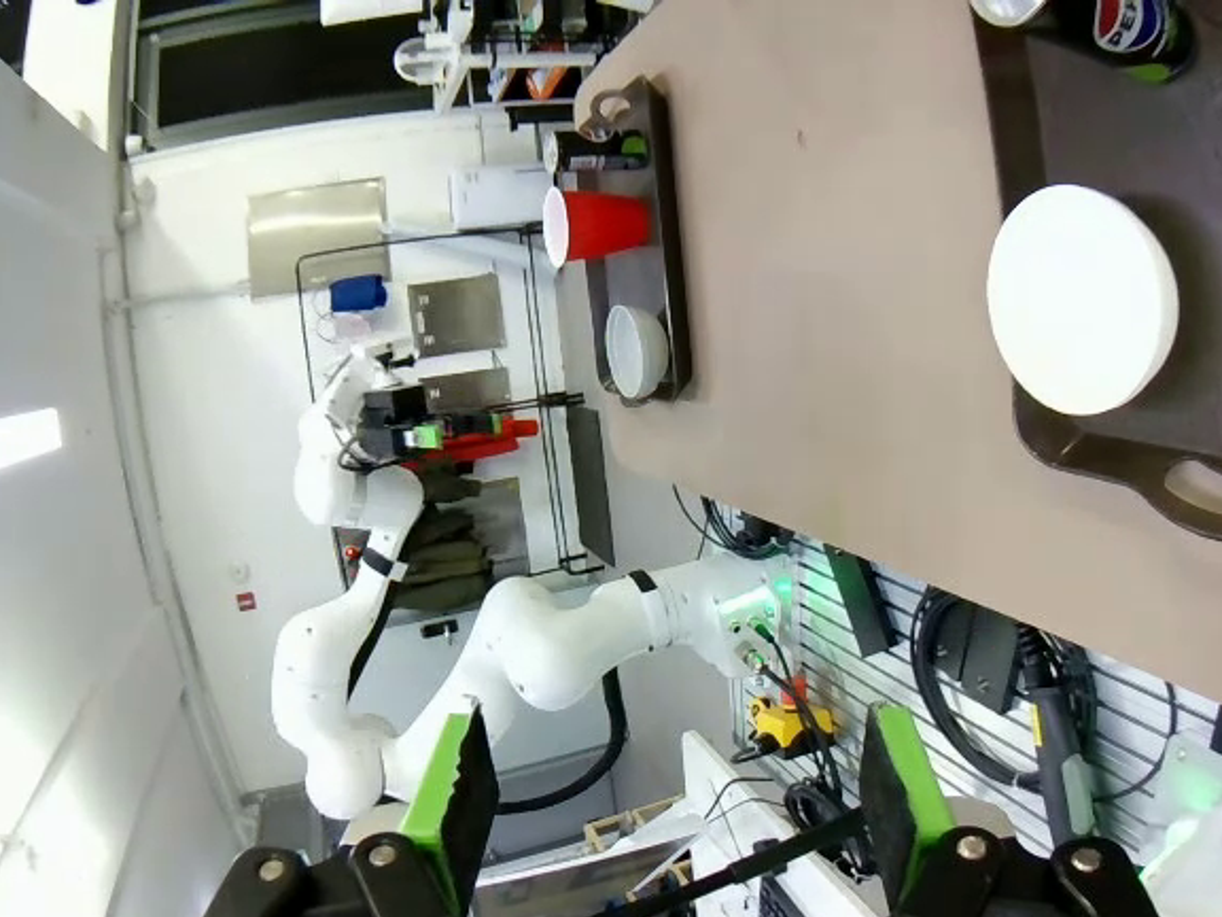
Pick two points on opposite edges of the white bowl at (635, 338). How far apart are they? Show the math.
Actual size ≈ 10.7 cm
Edge pixels: (637, 308), (637, 398)
Size in the image = 398 - 308 = 90 px
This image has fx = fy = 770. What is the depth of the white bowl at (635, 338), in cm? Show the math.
Depth = focal length · actual size / size in the image = 770 · 10.7 / 90 = 91.5 cm
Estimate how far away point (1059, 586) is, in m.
0.436
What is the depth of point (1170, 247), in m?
0.310
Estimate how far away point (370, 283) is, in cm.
386.4
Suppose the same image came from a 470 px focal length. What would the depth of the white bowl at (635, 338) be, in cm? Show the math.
Depth = focal length · actual size / size in the image = 470 · 10.7 / 90 = 55.9 cm
